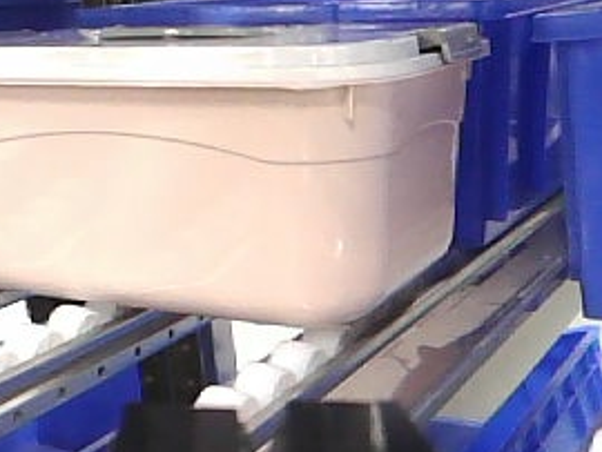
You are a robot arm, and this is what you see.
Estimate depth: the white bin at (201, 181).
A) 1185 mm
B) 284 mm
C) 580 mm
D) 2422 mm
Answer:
C)
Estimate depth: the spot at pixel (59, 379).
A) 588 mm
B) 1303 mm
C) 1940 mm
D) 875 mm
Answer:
A)
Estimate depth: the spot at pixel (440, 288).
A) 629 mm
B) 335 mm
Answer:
A)
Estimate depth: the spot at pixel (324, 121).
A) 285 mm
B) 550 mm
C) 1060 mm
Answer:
B)
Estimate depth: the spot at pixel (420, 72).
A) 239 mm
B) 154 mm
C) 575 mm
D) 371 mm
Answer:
C)
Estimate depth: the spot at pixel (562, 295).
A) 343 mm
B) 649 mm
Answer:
B)
